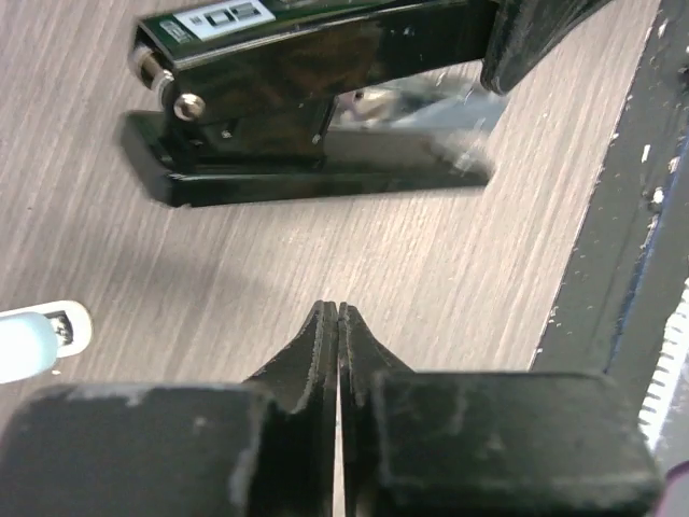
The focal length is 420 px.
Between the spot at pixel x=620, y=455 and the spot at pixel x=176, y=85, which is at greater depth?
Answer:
The spot at pixel x=176, y=85
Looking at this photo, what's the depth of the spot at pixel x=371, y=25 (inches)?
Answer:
3.9in
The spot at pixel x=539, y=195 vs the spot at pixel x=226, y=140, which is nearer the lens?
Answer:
The spot at pixel x=226, y=140
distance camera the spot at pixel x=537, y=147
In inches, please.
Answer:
11.6in
